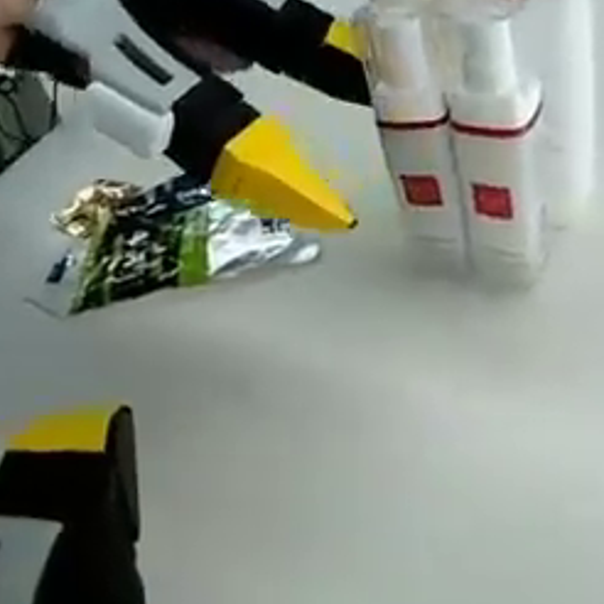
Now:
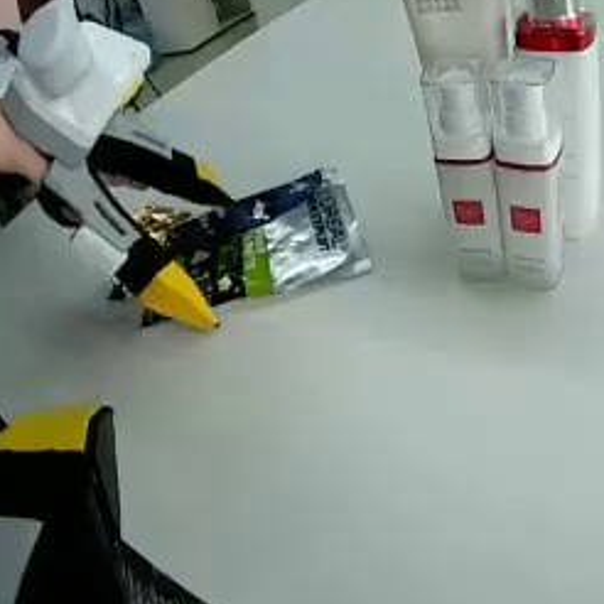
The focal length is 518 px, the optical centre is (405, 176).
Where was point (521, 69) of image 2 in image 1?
[483, 2]
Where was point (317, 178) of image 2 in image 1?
hidden
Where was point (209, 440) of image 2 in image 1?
hidden
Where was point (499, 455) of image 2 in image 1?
[443, 504]
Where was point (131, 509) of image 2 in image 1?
hidden
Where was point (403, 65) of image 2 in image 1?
hidden
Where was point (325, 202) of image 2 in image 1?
hidden
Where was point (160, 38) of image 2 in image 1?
hidden
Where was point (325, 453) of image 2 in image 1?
[236, 478]
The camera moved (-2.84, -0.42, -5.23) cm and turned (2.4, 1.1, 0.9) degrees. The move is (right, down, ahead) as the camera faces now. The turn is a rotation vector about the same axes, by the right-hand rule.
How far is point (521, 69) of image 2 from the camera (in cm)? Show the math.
Same point in image 1: (483, 2)
Lens distortion: too large to triangulate
Estimated depth ≈ 22.1 cm
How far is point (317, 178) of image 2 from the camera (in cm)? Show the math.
Same point in image 1: hidden, so can't triangulate
Estimated depth ≈ 39.6 cm
